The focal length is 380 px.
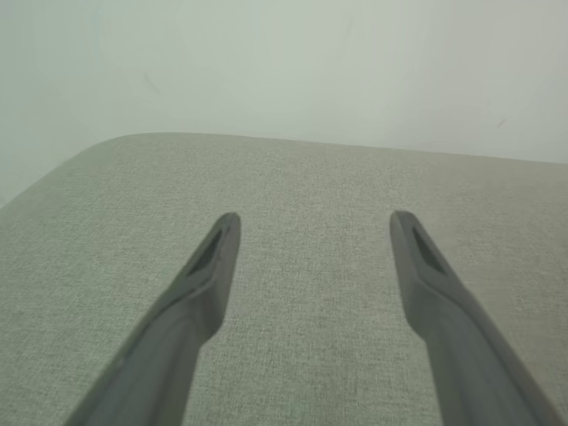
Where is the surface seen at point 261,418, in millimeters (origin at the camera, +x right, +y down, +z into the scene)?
(-11, 103, 187)

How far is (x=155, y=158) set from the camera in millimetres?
429

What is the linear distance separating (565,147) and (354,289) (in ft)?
1.916

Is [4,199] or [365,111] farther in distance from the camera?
[4,199]

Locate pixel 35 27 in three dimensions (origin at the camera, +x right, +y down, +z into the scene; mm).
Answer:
(-396, -297, 608)

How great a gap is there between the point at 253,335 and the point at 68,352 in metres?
0.104

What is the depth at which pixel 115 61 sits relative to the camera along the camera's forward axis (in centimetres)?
62.2

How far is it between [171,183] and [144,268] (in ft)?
0.406

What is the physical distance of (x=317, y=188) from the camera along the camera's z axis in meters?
0.358

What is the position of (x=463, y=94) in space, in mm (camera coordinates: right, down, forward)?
(291, -192, 584)

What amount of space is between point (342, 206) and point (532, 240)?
0.521ft

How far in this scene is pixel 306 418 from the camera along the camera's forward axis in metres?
0.186

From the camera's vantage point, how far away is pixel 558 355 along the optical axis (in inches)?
8.17

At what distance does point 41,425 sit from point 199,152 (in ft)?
1.019

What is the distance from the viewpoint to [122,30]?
0.597 m

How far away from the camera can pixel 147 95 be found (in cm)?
64.4

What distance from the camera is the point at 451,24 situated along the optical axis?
0.536 m

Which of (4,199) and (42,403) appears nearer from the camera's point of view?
(42,403)

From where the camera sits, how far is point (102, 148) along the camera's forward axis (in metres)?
0.472

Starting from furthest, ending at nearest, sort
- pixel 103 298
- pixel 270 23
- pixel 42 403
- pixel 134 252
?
pixel 270 23, pixel 134 252, pixel 103 298, pixel 42 403

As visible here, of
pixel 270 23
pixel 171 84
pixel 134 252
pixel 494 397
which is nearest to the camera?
pixel 494 397

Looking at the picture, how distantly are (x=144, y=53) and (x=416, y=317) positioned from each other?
64.7 cm

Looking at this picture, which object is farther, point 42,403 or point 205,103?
point 205,103
